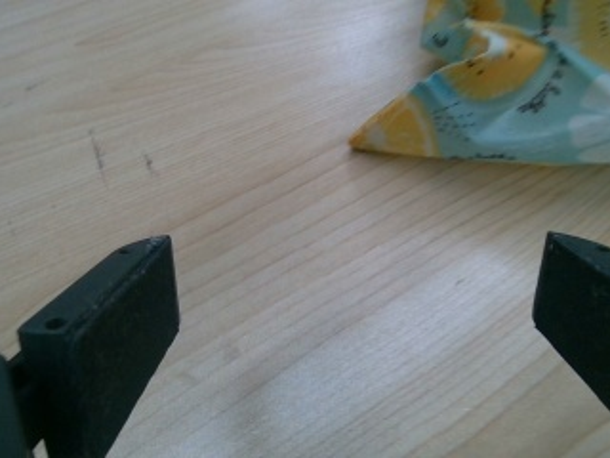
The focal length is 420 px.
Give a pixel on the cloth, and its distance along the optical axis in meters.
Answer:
(403, 134), 0.186 meters

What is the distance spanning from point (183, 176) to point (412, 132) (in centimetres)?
10.8

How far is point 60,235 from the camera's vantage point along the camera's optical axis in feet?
0.603

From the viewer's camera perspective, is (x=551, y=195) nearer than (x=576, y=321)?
No

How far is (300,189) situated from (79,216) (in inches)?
3.98

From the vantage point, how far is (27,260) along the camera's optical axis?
0.178m

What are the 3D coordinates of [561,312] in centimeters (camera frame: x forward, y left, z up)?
(8.6, -5.4, -1.8)

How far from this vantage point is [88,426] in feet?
0.209

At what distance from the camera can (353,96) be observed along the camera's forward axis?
220 millimetres

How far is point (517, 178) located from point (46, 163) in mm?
227

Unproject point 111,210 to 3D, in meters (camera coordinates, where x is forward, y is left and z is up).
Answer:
(0.189, 0.088, 0.008)

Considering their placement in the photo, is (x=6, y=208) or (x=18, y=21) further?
(x=18, y=21)

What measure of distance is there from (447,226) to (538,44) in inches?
3.24

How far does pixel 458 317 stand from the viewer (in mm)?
150

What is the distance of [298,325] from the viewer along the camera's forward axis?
0.154m

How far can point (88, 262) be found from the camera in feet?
0.575

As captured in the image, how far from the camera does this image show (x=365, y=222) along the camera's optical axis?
0.176 m

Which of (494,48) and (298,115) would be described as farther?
(298,115)
